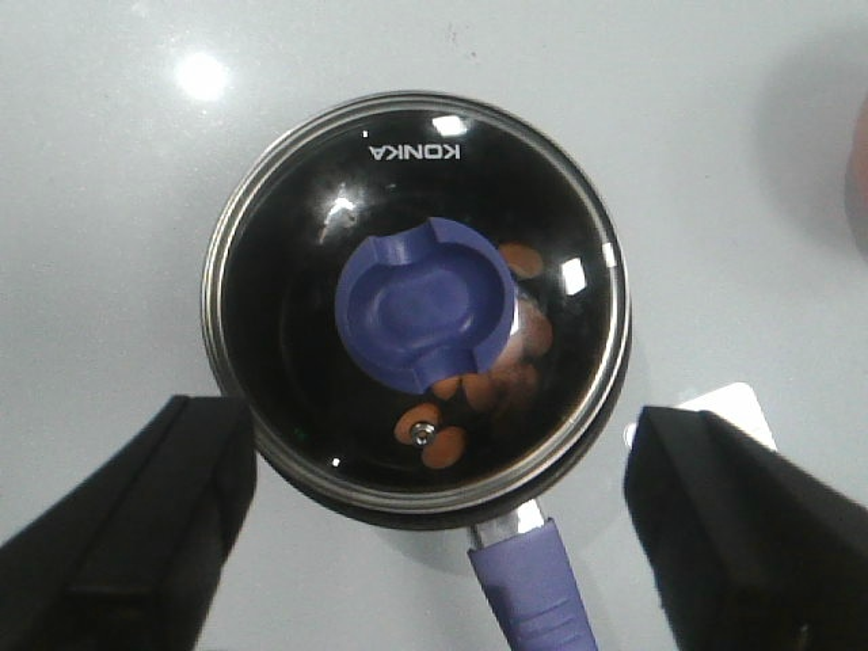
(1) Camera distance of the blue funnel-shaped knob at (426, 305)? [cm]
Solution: Around 23.2cm
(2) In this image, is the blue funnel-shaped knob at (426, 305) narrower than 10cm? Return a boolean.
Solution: True
